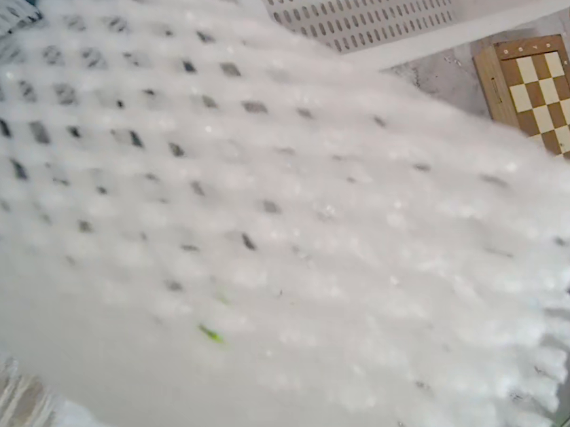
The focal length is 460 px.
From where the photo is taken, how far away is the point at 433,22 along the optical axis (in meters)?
0.444

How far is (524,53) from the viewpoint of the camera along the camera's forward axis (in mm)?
461

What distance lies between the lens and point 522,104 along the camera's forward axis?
446 millimetres

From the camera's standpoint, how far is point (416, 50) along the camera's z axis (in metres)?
0.291

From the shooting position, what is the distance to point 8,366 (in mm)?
260

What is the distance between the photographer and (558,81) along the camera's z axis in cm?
47.8
